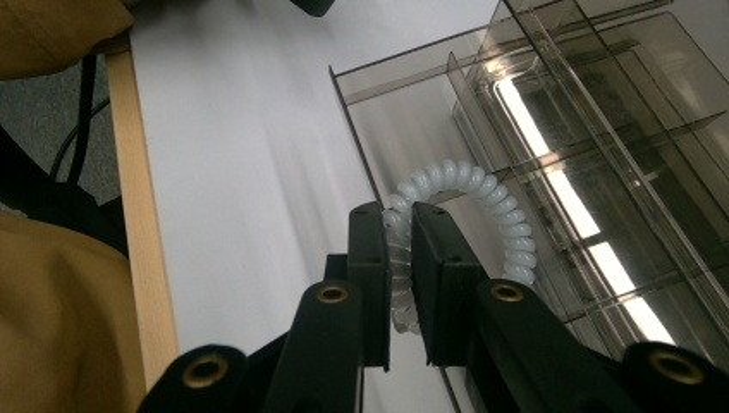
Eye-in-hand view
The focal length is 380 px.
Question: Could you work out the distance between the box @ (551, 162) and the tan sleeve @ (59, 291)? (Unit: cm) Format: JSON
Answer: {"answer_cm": 30.7}

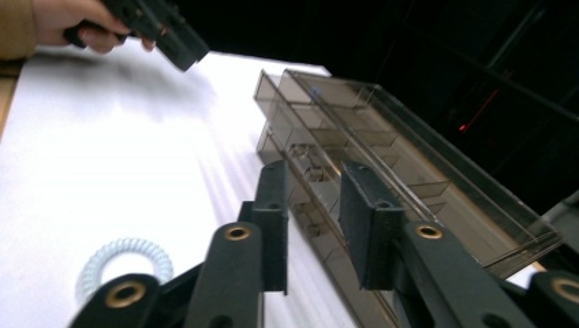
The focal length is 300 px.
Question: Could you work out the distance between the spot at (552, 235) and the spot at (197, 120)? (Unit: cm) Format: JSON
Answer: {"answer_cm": 34.8}

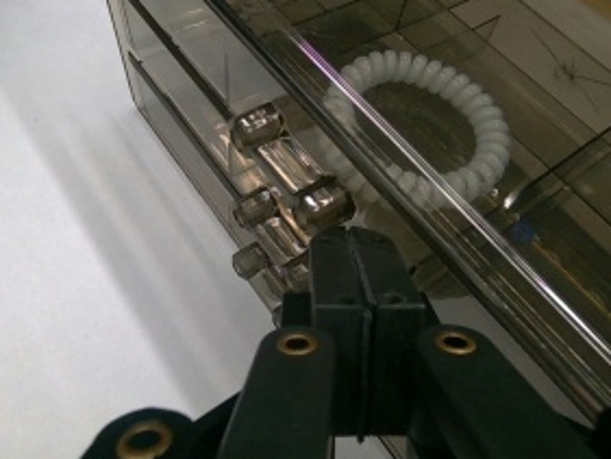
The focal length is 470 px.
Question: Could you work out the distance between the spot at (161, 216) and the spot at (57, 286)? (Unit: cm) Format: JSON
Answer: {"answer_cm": 4.7}

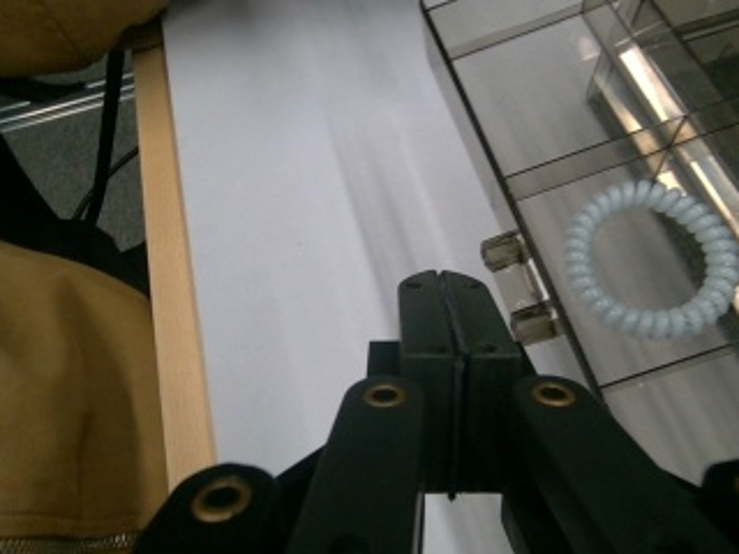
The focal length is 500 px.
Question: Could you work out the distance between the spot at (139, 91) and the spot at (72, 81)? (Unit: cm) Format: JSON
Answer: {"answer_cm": 112.3}

